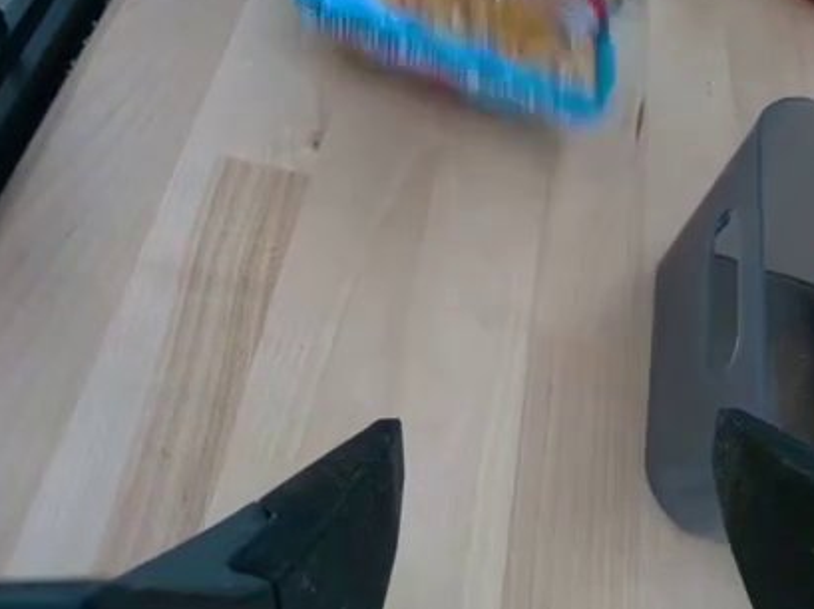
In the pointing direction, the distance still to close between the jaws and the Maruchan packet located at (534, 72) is 19 centimetres.
